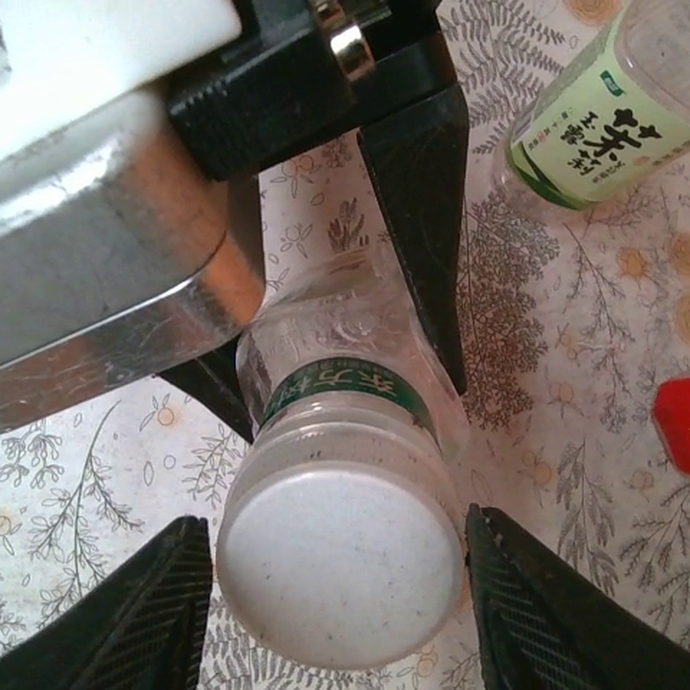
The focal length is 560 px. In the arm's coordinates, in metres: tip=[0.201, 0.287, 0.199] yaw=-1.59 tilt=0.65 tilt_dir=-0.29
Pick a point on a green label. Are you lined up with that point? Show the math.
Green label: pixel (594, 135)
Where the gripper would land if it went straight down: (338, 537)
Error right in the image ≈ 0.137 m
Error up in the image ≈ 0.145 m
Image right, in the arm's axes = (cos(yaw), sin(yaw)) = (cos(-1.59), sin(-1.59)) = (-0.019, -1.000)
Image up, in the arm's axes = (-sin(yaw), cos(yaw)) = (1.000, -0.019)
Move = error right · image right + error up · image up = 0.137 · (-0.019, -1.000) + 0.145 · (1.000, -0.019) = (0.142, -0.140) m
Goal = tip + move = (0.201, 0.287) + (0.142, -0.140) = (0.343, 0.147) m
Length of the move = √(0.142² + (-0.140)²) = 0.199 m
Lined up (within 0.02 m)? 0.199 ≥ 0.02, so no
